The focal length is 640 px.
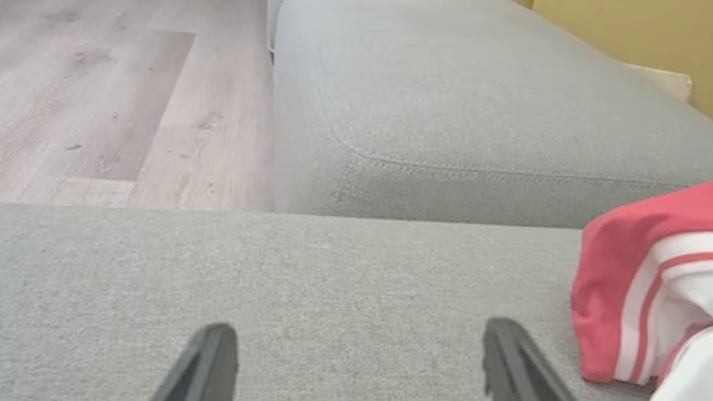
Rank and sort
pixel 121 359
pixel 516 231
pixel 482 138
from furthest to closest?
pixel 482 138 → pixel 516 231 → pixel 121 359

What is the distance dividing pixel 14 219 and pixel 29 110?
1.259 m

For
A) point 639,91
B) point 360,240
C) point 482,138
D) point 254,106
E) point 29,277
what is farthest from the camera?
point 254,106

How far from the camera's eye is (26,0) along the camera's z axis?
2469 mm

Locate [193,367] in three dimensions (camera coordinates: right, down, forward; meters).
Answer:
(-0.023, 0.024, 0.089)

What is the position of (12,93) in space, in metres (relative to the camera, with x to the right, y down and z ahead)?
(-0.836, -0.259, 1.582)

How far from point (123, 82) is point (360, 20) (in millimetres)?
943

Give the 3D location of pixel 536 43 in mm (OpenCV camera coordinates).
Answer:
(284, -245, 1044)

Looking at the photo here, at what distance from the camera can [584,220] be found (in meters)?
0.648

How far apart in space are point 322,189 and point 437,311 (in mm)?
352

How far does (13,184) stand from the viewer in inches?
45.71

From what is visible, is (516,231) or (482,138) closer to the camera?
(516,231)

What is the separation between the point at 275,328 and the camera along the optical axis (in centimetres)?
28.8

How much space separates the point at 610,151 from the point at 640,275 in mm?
448

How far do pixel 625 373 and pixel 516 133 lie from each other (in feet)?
1.429

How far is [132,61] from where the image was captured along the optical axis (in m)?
1.924

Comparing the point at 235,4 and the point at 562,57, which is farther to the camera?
the point at 235,4

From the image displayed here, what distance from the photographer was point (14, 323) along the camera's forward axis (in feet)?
0.908

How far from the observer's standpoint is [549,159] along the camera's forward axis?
65.3cm

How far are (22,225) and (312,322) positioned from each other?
7.60 inches

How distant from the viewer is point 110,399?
23.8cm

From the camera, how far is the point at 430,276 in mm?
351

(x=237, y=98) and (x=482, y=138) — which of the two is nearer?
(x=482, y=138)
